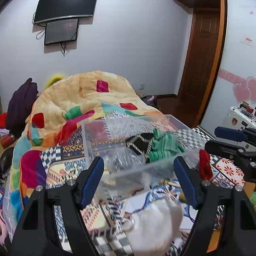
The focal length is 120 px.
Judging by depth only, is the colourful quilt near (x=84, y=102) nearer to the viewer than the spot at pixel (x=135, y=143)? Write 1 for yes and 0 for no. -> 0
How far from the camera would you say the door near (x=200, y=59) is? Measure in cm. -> 154.9 cm
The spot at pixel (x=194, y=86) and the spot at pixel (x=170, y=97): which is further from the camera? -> the spot at pixel (x=170, y=97)
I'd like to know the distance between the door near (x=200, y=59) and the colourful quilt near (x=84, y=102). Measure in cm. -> 201.2 cm
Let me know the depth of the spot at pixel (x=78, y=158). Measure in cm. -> 26.3 cm
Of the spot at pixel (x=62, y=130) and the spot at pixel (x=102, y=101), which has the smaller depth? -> the spot at pixel (x=62, y=130)
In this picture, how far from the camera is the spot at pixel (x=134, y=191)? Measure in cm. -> 20.7 cm
